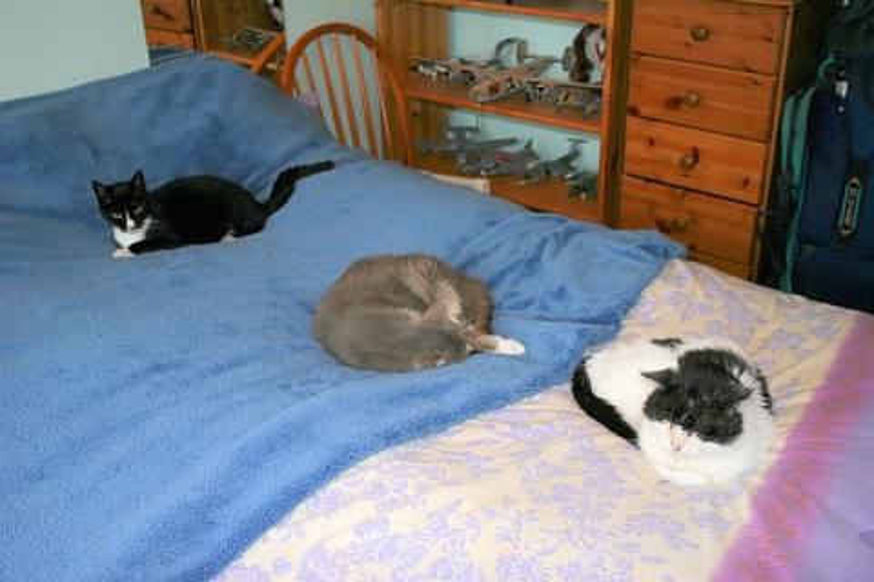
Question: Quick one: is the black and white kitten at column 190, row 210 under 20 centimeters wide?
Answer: Yes.

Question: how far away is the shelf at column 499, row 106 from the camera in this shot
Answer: About 373 centimeters.

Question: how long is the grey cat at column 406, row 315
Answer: About 41 centimeters.

